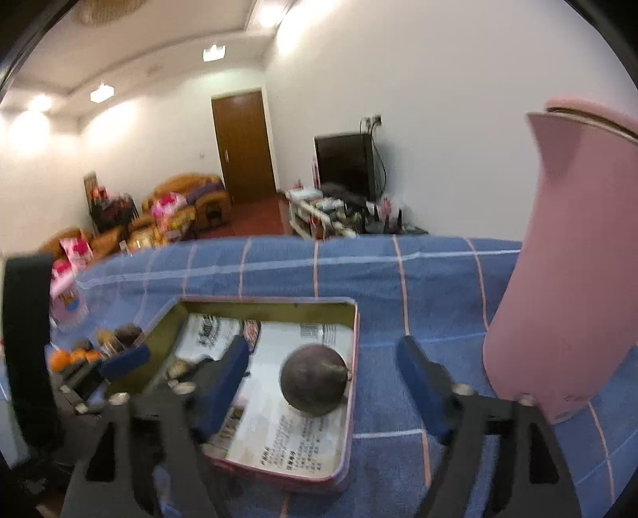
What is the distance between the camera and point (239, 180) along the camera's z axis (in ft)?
12.989

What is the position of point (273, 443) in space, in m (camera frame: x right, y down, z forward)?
(-0.034, 0.122, 0.143)

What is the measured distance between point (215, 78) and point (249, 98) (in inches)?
30.86

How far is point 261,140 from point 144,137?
7.096 ft

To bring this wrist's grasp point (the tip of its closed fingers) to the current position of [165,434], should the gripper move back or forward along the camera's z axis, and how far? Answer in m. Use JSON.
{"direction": "back", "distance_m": 0.082}

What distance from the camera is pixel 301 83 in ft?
6.892

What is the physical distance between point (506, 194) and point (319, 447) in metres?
1.041

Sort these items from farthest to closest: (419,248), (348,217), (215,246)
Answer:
(348,217) > (215,246) > (419,248)

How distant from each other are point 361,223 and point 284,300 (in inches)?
46.95

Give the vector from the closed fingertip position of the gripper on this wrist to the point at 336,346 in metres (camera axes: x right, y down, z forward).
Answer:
(0.013, 0.030, 0.091)

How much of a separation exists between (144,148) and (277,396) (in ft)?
15.191

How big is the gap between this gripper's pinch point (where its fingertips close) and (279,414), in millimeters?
88

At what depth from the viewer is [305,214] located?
208.0 centimetres

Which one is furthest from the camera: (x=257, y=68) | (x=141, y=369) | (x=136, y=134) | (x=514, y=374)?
(x=257, y=68)

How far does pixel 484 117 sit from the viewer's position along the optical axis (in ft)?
2.216

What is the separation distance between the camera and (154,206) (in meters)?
2.848

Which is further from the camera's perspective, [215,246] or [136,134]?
[136,134]

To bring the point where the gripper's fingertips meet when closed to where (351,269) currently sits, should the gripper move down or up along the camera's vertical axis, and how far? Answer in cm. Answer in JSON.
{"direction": "up", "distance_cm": 4.2}

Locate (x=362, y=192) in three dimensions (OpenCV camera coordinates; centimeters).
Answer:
(27.0, -53.3, 151.7)

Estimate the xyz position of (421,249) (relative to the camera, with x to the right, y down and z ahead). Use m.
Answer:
(0.109, -0.027, 0.250)

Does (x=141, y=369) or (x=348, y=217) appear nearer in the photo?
(x=141, y=369)

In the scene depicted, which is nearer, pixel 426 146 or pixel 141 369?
pixel 141 369

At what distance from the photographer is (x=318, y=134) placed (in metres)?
2.152

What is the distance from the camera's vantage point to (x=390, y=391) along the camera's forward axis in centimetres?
17.4

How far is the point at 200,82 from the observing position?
2.855 metres

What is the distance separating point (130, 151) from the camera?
284.5cm

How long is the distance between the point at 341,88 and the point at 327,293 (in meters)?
1.963
